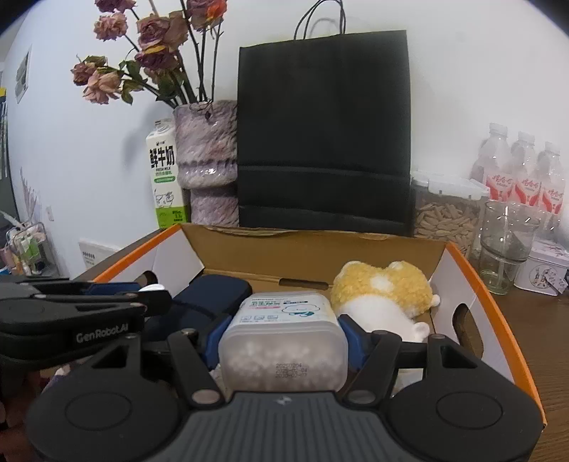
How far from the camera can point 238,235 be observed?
315 millimetres

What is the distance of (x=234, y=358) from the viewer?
0.271ft

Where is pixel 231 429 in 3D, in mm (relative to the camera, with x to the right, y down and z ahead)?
(-11, 35, 45)

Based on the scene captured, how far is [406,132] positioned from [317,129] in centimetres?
12.0

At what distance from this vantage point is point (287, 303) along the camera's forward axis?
0.112 meters

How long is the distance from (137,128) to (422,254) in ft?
2.380

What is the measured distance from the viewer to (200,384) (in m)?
0.060

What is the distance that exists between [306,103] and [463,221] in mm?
272

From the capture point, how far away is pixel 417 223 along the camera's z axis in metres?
0.334

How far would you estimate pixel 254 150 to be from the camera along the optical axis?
0.376 meters

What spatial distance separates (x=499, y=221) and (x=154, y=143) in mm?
616

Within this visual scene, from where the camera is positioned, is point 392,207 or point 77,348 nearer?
point 77,348

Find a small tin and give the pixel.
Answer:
(544, 268)

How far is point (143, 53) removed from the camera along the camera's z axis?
25.4cm

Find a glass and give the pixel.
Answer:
(503,245)

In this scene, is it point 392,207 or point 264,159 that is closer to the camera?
point 392,207

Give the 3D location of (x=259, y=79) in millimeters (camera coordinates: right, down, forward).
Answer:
(-39, -263, 327)

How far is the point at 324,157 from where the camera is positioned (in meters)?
0.344

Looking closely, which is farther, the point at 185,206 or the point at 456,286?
the point at 185,206
